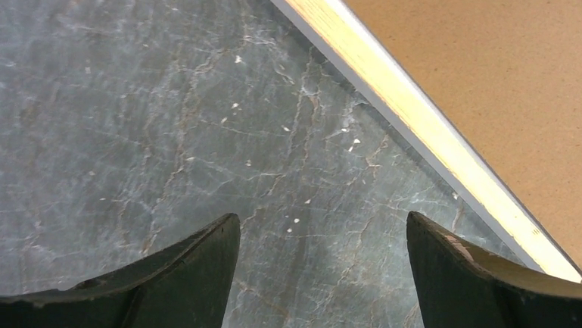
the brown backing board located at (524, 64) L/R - Right.
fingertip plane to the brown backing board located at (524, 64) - 0.099m.
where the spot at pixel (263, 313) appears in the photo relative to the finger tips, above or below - Below.
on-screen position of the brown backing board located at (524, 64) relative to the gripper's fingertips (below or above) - Above.
